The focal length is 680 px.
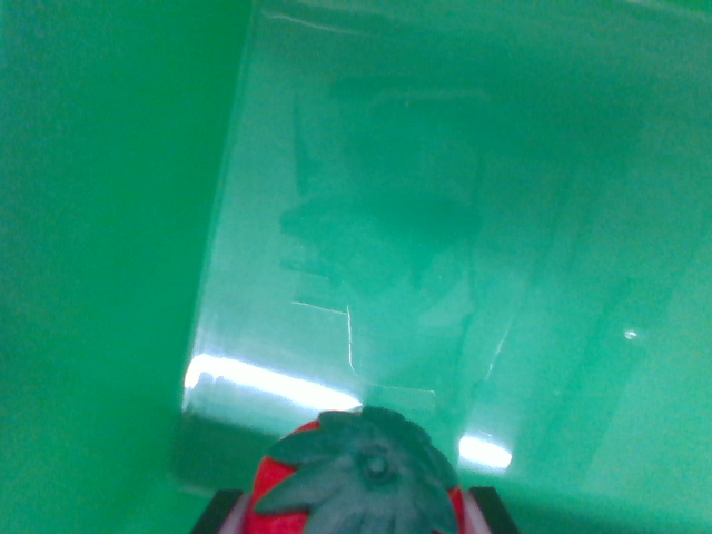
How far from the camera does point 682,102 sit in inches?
7.11

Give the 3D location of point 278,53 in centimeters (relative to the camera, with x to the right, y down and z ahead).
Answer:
(-2.2, -5.8, 18.2)

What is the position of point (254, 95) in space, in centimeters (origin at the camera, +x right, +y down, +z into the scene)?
(-2.9, -4.8, 18.5)

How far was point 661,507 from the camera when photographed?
0.211 meters

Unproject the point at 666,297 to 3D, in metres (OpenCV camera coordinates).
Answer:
(0.087, 0.007, 0.194)

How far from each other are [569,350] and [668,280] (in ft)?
0.110

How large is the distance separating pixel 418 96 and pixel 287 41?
0.038 meters

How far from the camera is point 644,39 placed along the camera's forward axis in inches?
6.96

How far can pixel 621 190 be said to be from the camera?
7.36 inches

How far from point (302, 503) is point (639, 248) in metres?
0.121

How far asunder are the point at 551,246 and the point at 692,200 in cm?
3.9

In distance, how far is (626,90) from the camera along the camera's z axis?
0.180m

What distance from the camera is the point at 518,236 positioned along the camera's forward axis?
19.1cm

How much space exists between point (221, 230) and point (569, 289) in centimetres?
10.1

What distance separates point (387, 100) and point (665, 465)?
137 millimetres

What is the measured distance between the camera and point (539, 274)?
194 millimetres

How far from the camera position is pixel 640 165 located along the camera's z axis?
0.185m

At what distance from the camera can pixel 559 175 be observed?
187mm
